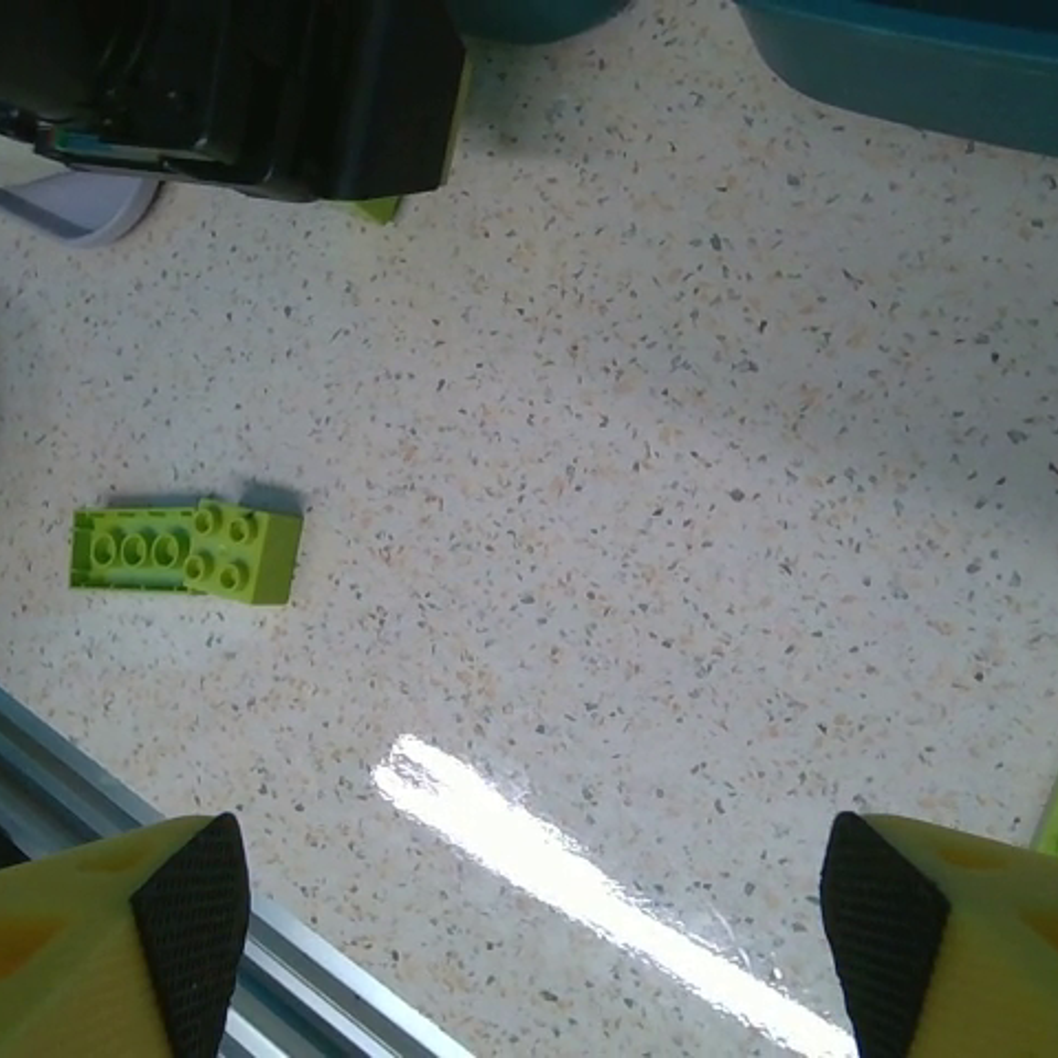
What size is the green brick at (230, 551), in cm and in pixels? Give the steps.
Real span ≈ 3.6 cm
Endpoints: (192, 545), (294, 563)
Span in pixels = sqrt((294 - 192)^2 + (563 - 545)^2) = 104 px
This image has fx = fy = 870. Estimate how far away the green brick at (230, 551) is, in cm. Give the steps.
Distance from the camera = focal length * real span / span in pixels = 870 * 3.6 / 104 = 30.1 cm
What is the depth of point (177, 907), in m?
0.077
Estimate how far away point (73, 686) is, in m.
0.346
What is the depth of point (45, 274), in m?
0.371
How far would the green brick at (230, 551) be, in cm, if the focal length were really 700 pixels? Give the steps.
Distance from the camera = focal length * real span / span in pixels = 700 * 3.6 / 104 = 24.2 cm
